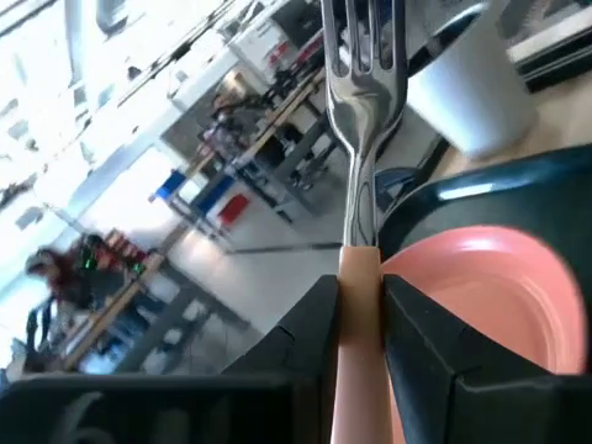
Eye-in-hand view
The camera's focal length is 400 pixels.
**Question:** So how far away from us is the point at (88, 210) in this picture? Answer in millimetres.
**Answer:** 5167 millimetres.

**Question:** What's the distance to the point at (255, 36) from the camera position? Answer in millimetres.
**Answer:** 5098 millimetres.

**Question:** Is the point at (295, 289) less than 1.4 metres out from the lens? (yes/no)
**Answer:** No.

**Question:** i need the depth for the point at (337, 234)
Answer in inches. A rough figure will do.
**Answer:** 127 inches.

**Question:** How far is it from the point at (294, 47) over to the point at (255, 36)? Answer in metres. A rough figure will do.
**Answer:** 0.99 metres.

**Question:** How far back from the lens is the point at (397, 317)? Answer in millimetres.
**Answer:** 83 millimetres.

